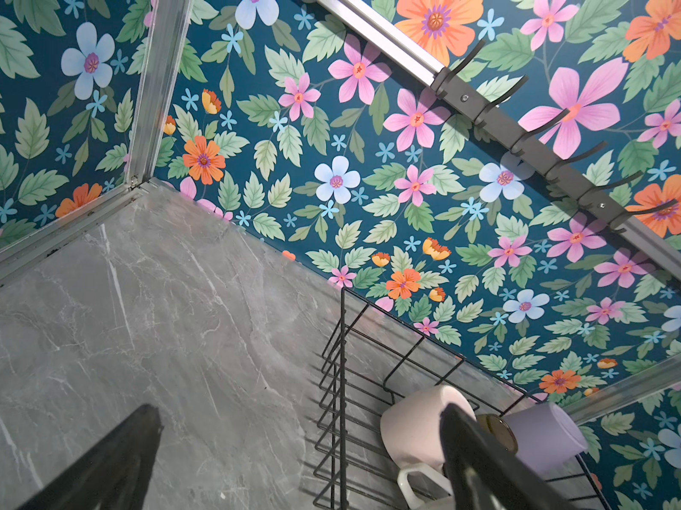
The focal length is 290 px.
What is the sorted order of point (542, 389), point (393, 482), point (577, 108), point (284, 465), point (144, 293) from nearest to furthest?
point (284, 465) < point (144, 293) < point (393, 482) < point (577, 108) < point (542, 389)

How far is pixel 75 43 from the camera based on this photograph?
30.7 centimetres

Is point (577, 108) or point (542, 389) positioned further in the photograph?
point (542, 389)

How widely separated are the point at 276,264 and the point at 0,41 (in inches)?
17.36

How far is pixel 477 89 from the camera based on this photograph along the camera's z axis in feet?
1.599

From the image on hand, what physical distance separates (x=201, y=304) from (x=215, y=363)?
9.0 centimetres

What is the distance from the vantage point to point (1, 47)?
0.771 feet

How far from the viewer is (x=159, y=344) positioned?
324 mm

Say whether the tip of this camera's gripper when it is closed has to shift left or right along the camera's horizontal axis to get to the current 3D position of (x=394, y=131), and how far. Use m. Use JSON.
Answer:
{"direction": "right", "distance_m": 0.105}

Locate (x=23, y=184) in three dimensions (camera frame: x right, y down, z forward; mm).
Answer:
(-415, -88, 319)

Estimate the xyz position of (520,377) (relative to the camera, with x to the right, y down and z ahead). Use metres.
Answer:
(0.459, 0.300, 0.811)

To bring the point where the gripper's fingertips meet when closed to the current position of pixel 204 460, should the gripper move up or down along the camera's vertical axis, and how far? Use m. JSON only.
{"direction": "down", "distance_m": 0.148}

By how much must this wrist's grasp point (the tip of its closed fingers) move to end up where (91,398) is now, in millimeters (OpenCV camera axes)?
(-234, 83, 158)

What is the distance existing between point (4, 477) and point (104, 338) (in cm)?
12.9

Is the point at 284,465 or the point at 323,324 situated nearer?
the point at 284,465

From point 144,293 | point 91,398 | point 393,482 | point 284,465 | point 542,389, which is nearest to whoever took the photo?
point 91,398

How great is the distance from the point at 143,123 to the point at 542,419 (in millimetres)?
794

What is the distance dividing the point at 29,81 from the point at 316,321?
49.1 cm

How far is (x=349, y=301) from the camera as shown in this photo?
632 mm

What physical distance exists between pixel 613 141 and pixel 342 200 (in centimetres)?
44.0

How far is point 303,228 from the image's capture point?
0.613 m

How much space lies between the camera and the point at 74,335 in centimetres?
27.5

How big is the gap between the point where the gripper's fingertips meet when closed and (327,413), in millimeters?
353

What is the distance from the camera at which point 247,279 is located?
0.490 meters

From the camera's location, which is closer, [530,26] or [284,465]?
[284,465]

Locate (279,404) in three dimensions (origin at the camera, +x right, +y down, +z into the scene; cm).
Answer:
(-8.3, 18.7, 36.9)

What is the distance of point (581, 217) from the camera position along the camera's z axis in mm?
596
